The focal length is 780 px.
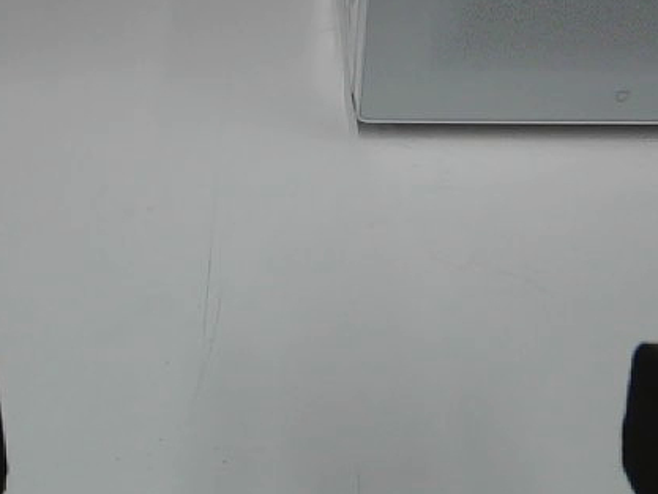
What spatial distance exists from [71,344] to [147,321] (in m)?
0.043

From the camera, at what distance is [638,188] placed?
53.1 cm

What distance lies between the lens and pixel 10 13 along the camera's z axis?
66.3cm

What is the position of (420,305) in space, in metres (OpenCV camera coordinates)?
(0.054, 0.034, 0.467)

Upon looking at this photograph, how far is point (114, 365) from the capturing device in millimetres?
438

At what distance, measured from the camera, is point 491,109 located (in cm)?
54.2

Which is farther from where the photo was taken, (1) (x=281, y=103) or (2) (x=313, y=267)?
(1) (x=281, y=103)

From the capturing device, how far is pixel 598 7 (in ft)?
1.569

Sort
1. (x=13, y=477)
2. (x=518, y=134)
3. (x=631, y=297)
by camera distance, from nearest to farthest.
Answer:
(x=13, y=477), (x=631, y=297), (x=518, y=134)

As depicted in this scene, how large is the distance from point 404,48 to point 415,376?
8.07 inches

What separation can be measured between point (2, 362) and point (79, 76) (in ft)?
0.859

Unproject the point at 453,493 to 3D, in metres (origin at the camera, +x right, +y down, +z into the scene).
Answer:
(0.061, 0.119, 0.394)

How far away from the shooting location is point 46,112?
57.7cm

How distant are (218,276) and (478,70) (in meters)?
0.218

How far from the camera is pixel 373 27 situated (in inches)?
19.01

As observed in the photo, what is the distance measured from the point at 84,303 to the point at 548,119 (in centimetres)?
33.6

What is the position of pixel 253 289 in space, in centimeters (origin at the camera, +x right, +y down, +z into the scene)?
(-4.6, 2.6, 47.3)

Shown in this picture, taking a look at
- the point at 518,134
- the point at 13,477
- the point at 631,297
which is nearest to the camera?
the point at 13,477

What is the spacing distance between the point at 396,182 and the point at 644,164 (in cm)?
17.3

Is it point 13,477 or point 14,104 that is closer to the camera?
point 13,477

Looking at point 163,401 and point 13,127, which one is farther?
point 13,127

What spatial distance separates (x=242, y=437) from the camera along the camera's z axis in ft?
1.351

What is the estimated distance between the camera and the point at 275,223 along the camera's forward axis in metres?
0.508
